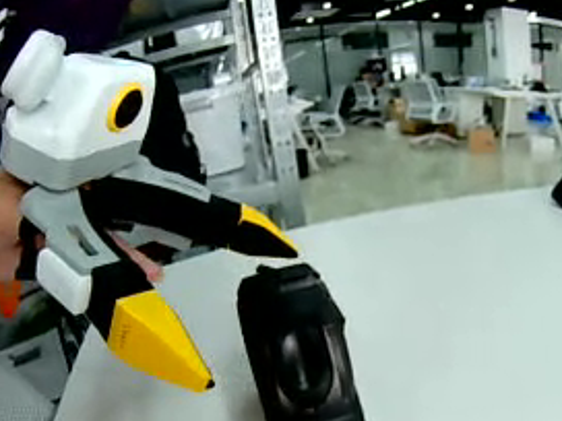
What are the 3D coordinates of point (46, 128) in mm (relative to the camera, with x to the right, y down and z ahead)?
(-114, -47, 191)

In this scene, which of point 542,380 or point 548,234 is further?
point 548,234

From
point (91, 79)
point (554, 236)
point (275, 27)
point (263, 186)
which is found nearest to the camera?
point (91, 79)

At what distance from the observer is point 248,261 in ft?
1.64

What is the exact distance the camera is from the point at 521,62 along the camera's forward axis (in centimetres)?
480.7

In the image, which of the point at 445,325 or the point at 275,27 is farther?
the point at 275,27

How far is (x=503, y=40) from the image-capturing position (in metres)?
4.77

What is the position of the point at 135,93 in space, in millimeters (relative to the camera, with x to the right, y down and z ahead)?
(-75, -63, 213)

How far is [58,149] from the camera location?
0.622 ft

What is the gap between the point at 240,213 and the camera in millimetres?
278

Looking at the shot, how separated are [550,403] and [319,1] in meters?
6.23

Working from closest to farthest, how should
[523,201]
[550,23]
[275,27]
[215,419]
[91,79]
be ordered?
[91,79] < [215,419] < [523,201] < [275,27] < [550,23]

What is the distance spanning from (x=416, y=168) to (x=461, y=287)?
3.39 meters

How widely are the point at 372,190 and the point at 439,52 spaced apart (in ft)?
11.84

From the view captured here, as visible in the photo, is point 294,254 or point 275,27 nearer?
point 294,254

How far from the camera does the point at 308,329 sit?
0.19 m

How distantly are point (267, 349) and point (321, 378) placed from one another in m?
0.03

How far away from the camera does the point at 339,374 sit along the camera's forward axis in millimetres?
190

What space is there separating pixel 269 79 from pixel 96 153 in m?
0.83

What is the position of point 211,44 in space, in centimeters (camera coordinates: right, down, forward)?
(-37.5, -85.8, 211.0)

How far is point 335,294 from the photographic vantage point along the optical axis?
0.38 metres

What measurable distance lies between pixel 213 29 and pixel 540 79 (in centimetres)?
456.6

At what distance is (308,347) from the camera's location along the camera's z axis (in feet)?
0.62
